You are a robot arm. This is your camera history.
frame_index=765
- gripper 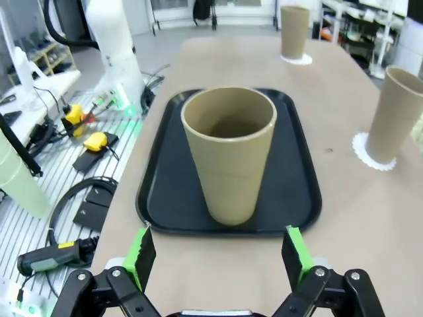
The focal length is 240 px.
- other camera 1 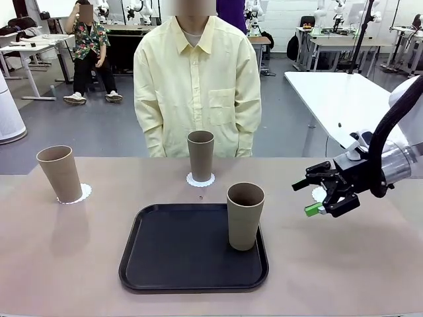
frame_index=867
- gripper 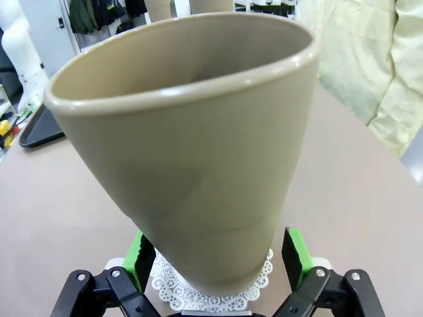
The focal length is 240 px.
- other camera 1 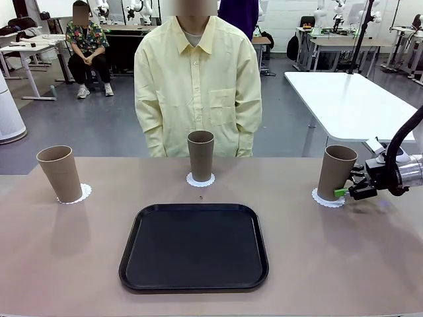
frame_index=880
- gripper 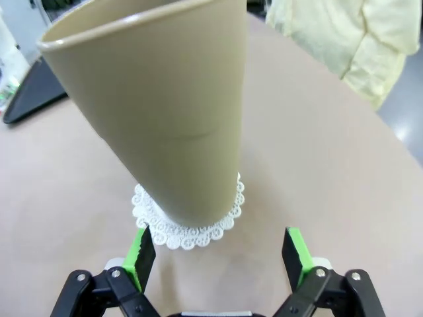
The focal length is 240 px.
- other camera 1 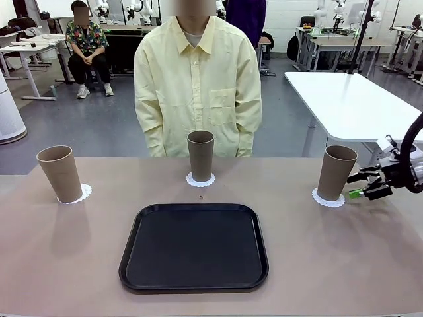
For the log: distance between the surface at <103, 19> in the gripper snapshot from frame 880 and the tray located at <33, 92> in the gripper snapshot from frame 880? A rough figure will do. The surface at <103, 19> in the gripper snapshot from frame 880 and the tray located at <33, 92> in the gripper snapshot from frame 880 sit about 42 cm from each other.
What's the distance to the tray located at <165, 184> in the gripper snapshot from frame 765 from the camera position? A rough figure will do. Seen from the camera, the tray located at <165, 184> in the gripper snapshot from frame 765 lies at a depth of 36 cm.
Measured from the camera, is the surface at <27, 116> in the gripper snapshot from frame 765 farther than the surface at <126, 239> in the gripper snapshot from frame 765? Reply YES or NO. YES
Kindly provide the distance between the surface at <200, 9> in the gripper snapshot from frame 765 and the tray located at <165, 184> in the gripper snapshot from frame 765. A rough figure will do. The distance of the surface at <200, 9> in the gripper snapshot from frame 765 from the tray located at <165, 184> in the gripper snapshot from frame 765 is about 352 cm.
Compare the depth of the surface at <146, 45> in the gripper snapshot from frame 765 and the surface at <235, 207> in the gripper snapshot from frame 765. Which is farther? Out of the surface at <146, 45> in the gripper snapshot from frame 765 and the surface at <235, 207> in the gripper snapshot from frame 765, the one further from the camera is the surface at <146, 45> in the gripper snapshot from frame 765.
